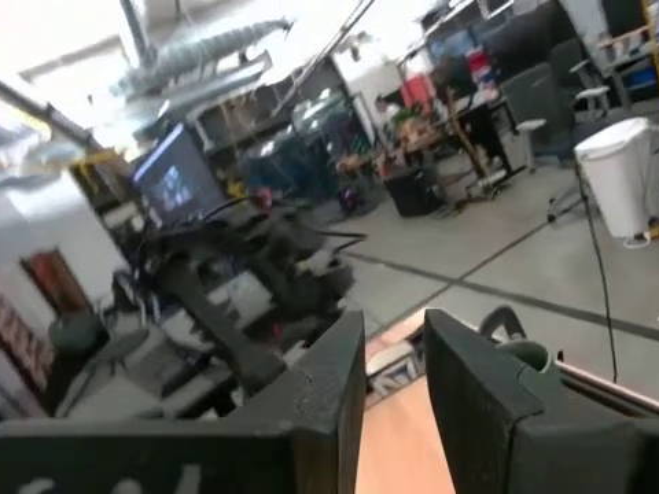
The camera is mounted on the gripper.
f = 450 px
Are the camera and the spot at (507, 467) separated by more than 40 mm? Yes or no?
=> yes
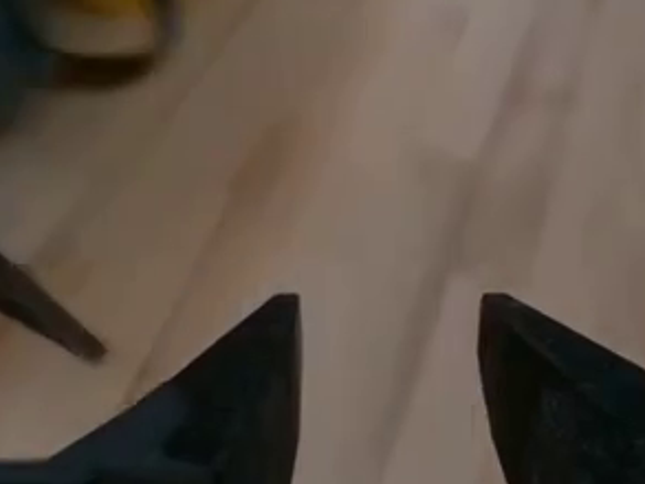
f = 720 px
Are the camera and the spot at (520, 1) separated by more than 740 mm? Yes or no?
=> no
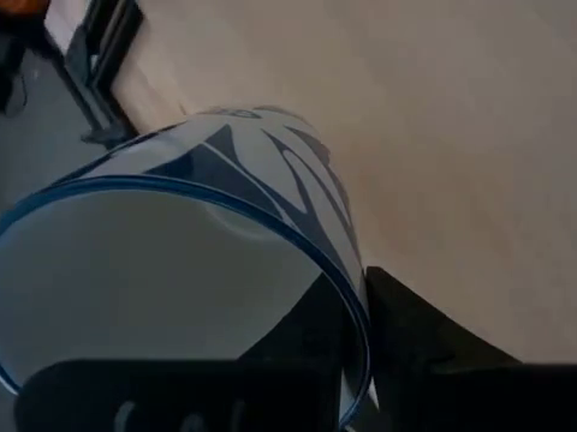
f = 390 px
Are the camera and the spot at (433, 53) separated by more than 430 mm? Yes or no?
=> no
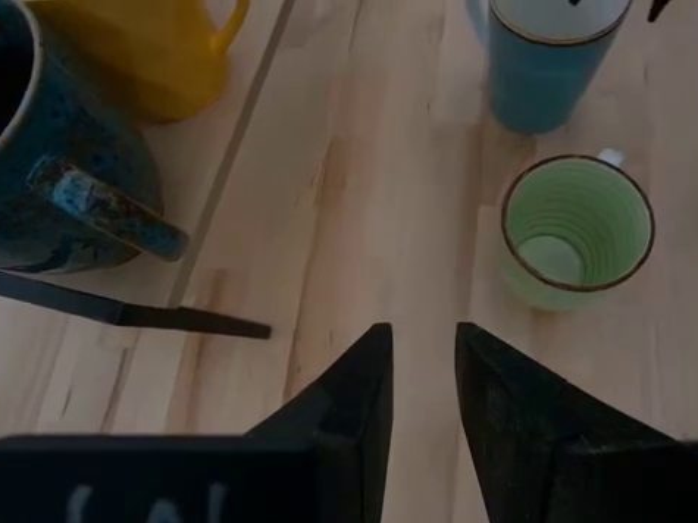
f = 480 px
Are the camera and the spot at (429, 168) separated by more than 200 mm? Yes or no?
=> yes
